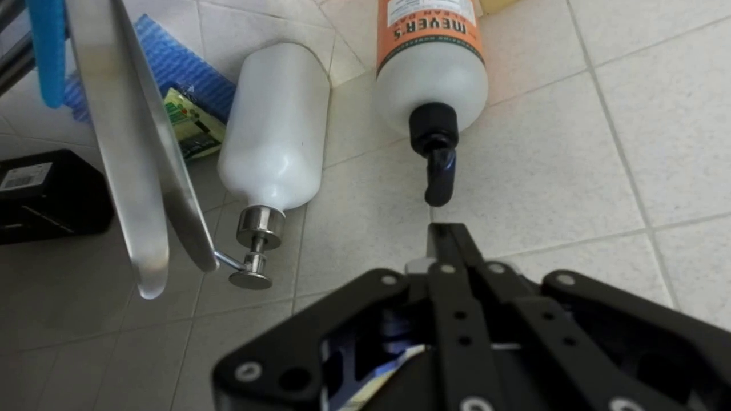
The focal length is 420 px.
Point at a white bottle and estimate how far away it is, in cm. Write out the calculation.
Location: (270, 160)
Edge pixels: (219, 160), (321, 171)
Apparent size = √((321 − 219)² + (171 − 160)²) = 103 px
Real size ≈ 7.5 cm
Distance = focal length × real size / apparent size = 420 × 7.5 / 103 = 30.6 cm
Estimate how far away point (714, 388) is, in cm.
8.7
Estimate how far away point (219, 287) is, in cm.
34.9
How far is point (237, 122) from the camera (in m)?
0.312
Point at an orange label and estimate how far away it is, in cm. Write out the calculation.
Location: (417, 21)
Edge pixels: (378, 36), (476, 27)
Apparent size = √((476 − 378)² + (36 − 27)²) = 98 px
Real size ≈ 5.9 cm
Distance = focal length × real size / apparent size = 420 × 5.9 / 98 = 25.3 cm
